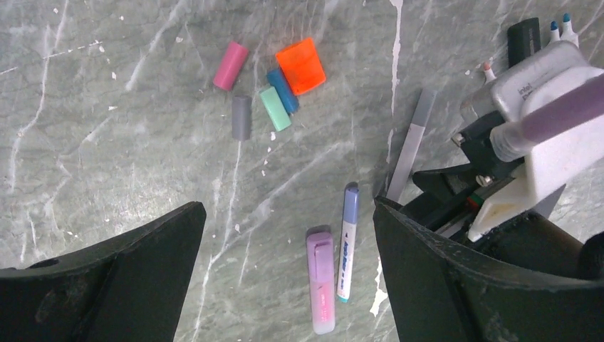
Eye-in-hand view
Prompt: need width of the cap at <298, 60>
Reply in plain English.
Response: Measured across, the cap at <298, 60> comes to 1.0 inches.

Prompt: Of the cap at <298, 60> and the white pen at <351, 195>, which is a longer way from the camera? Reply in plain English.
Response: Of the pair the cap at <298, 60> and the white pen at <351, 195>, the one farther out is the white pen.

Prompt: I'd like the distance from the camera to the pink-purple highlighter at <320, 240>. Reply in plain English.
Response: The pink-purple highlighter at <320, 240> has a depth from the camera of 10.5 inches.

